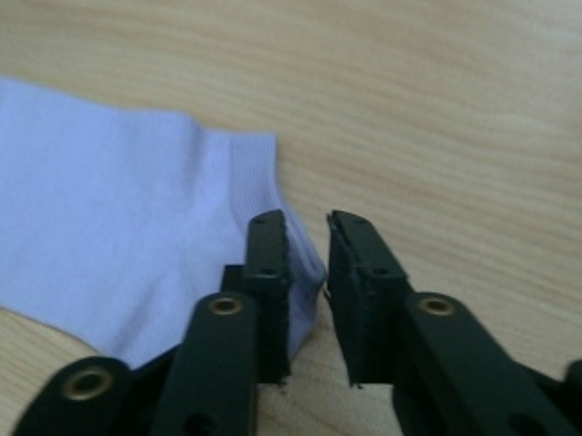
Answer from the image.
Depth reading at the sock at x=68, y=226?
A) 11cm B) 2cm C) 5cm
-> A)
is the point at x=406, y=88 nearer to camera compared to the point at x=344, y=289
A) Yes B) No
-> B)
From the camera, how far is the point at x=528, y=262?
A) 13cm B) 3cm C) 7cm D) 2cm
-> A)
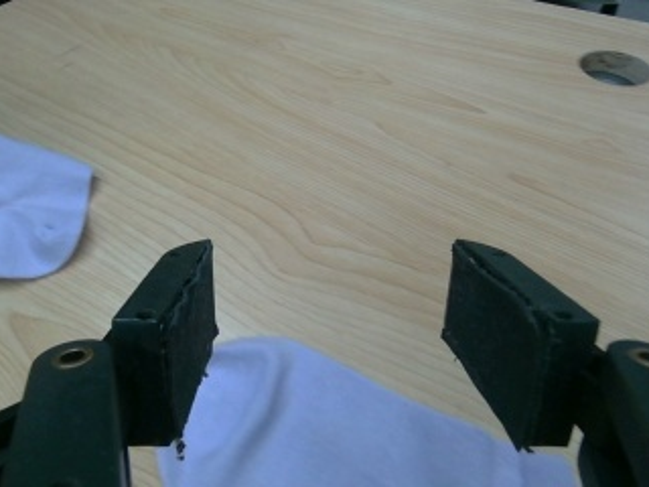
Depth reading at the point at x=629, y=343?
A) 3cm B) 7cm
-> B)
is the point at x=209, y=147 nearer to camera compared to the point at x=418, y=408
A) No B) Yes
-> A)
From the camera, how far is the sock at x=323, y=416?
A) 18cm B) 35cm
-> A)
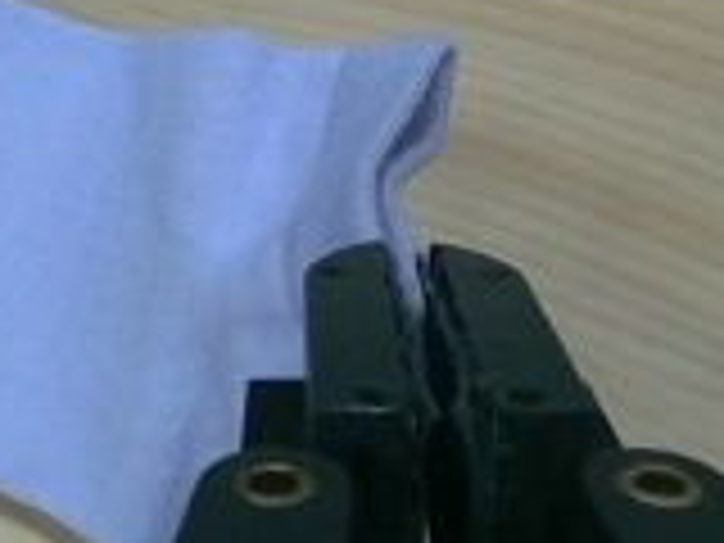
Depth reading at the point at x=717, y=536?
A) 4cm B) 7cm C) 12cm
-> B)
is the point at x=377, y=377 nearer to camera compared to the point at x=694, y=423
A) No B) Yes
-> B)
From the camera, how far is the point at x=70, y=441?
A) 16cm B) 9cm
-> A)
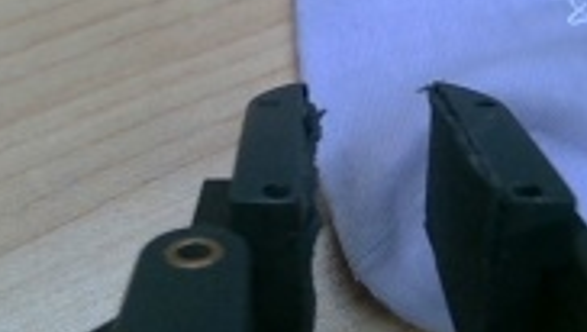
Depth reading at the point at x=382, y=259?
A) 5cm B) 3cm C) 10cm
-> C)
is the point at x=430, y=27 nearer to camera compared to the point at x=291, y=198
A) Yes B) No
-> B)
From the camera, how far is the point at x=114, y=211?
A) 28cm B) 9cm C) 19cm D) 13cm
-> D)
